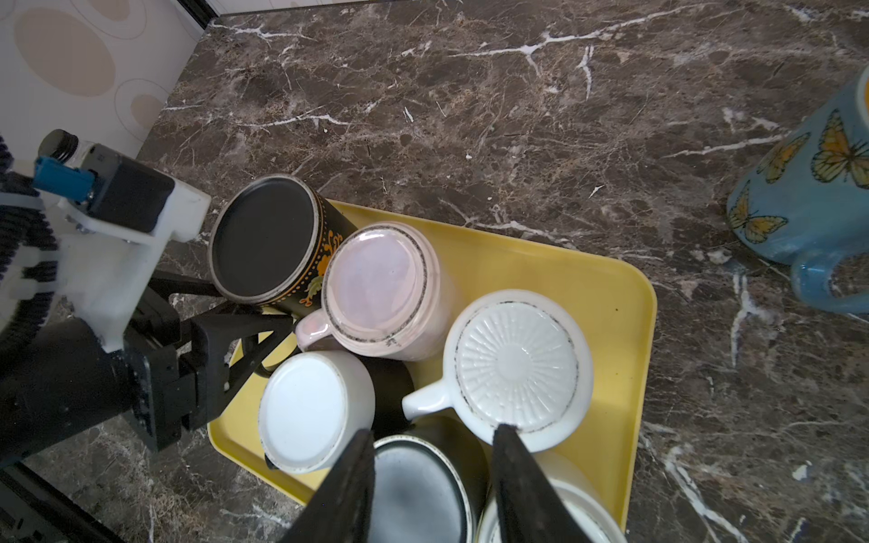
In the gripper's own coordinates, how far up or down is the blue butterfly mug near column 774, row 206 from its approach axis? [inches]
up: 1.1 in
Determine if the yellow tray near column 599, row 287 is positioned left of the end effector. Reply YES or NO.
NO
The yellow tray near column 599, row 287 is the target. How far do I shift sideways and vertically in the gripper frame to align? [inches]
right: 5.8 in, down: 1.8 in
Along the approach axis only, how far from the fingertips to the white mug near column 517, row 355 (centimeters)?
8.3 cm
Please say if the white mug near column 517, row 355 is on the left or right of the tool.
right
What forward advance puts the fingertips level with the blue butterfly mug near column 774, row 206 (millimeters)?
144 mm
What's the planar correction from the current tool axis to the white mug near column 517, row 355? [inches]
right: 2.1 in, down: 1.6 in
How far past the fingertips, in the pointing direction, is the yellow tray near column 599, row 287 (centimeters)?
16.7 cm
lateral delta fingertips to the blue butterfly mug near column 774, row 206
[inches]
right: 9.5 in
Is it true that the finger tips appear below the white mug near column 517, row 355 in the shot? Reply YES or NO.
YES
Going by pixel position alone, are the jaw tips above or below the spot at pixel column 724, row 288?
below
